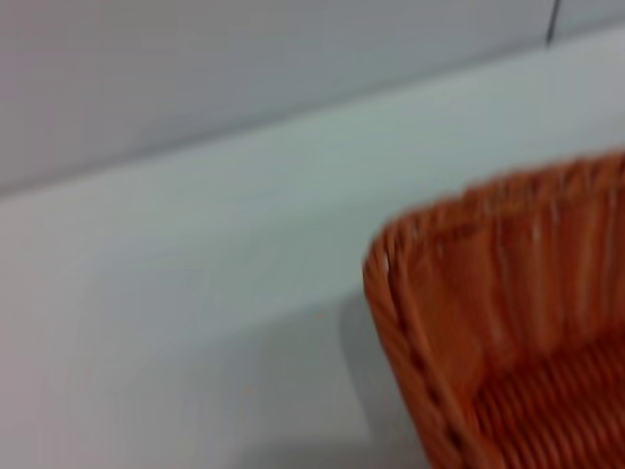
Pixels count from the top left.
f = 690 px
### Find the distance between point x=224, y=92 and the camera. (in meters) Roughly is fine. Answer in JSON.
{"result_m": 0.44}

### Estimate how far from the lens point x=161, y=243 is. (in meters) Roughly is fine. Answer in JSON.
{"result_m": 0.42}

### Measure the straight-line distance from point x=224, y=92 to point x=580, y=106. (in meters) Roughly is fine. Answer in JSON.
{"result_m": 0.24}

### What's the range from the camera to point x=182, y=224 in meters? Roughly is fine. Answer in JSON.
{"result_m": 0.43}

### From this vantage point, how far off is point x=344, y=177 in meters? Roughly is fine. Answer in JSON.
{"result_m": 0.44}

